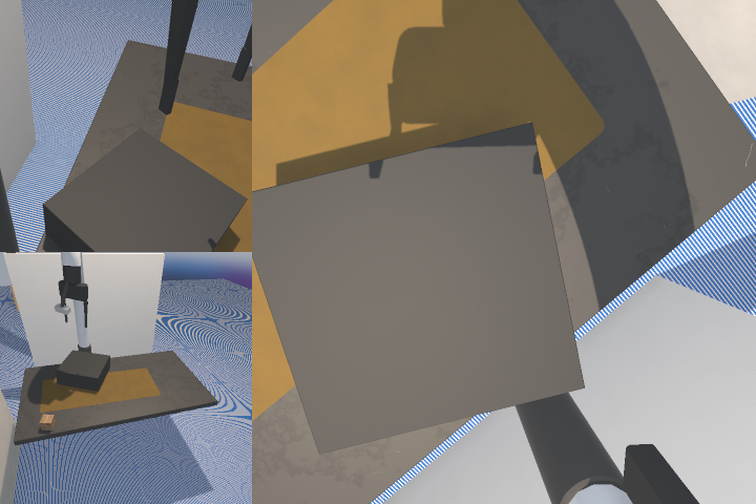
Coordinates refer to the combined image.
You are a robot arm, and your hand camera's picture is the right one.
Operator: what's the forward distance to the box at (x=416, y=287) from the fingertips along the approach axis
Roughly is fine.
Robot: about 23 centimeters
